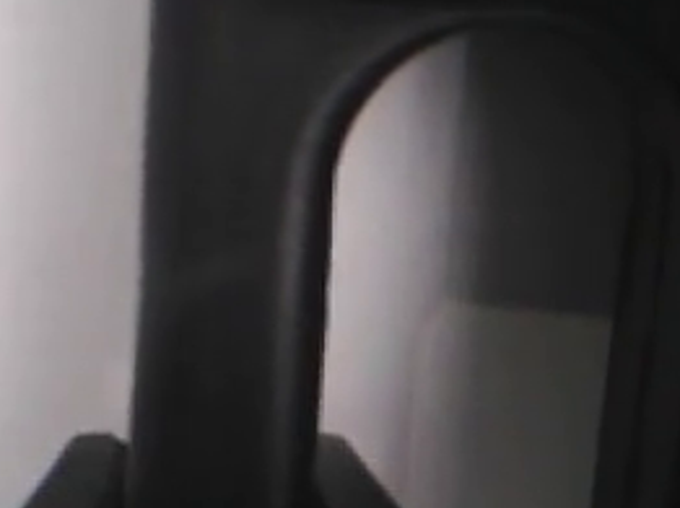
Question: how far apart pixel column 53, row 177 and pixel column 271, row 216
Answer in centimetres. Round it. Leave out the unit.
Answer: 5

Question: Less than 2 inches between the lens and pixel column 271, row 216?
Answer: nope

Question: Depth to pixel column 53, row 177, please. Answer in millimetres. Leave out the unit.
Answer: 127

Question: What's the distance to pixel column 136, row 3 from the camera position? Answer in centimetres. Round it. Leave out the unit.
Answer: 12

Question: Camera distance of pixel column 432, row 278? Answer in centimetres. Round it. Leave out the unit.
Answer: 13

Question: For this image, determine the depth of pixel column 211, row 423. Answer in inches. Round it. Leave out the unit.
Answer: 4

